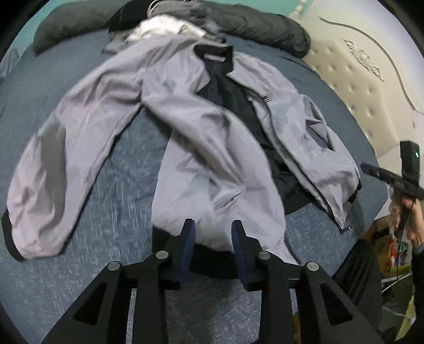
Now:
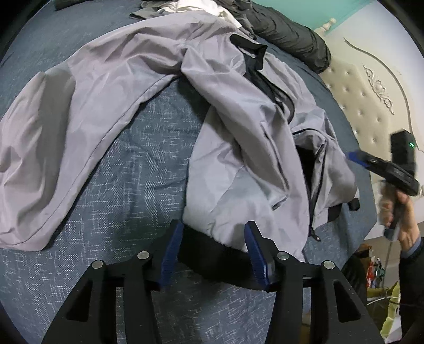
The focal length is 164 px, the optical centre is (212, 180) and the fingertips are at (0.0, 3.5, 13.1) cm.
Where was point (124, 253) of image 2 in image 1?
[115, 252]
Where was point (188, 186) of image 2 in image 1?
[156, 195]
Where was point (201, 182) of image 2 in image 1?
[165, 190]
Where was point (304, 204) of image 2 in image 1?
[272, 194]
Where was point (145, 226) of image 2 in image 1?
[128, 230]
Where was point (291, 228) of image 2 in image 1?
[265, 220]
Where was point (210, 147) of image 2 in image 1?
[174, 159]
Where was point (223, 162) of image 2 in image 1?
[183, 170]
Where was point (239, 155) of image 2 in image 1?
[202, 160]
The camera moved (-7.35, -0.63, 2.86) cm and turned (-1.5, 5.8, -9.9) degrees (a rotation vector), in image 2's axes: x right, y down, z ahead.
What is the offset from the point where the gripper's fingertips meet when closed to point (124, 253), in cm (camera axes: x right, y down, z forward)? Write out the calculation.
In image 1: (115, 252)
Lens distortion: too large to triangulate
Depth by eye: about 13.2 cm
Right of the camera: about -8.6 cm
Down from the camera: about 7.2 cm
From the fingertips = (right, down, depth) - fingertips = (-8.6, 7.2, 13.2) - (0.0, 3.5, 13.1) = (-8.6, 3.7, 0.1) cm
If I closed now, would that point be between the fingertips? no
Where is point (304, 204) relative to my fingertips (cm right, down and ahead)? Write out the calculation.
In image 1: (272, 194)
Lens distortion: too large to triangulate
Depth by eye: about 21.6 cm
Right of the camera: about 13.7 cm
Down from the camera: about 3.6 cm
From the fingertips = (right, down, depth) - fingertips = (13.7, 3.6, 21.6) - (0.0, 3.5, 13.1) = (13.7, 0.1, 8.5) cm
If I closed now, would that point be between the fingertips? no
